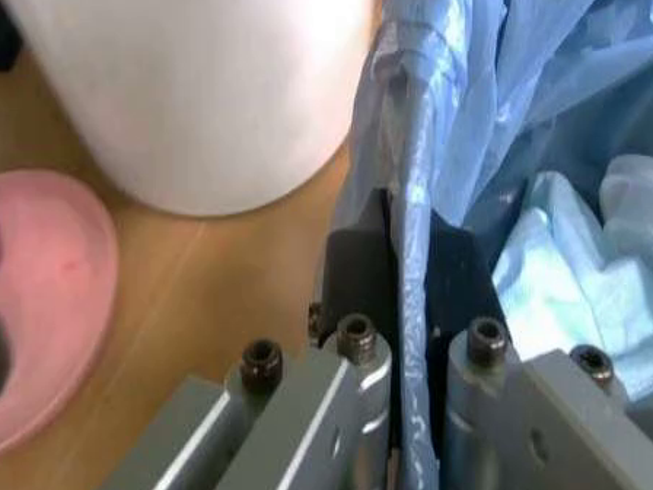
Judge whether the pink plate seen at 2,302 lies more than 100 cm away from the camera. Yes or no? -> No
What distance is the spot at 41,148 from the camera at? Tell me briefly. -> The depth is 56.3 cm.
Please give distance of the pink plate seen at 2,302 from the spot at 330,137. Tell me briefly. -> ~34.4 cm
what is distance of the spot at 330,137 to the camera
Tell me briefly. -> That's 52.4 cm.
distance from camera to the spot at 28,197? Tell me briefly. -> It's 52.4 cm away.
